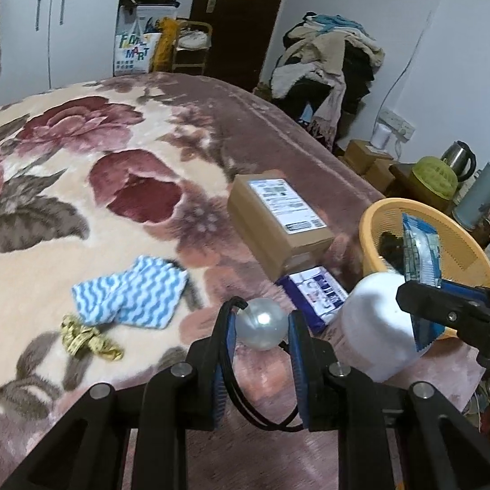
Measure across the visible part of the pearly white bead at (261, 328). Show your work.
True size: about 2.3 cm
Edges: (261, 297), (261, 350)
Size in pixels = 350 - 297 = 53 px
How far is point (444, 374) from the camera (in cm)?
32.8
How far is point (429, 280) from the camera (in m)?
0.139
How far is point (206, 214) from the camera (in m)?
0.460
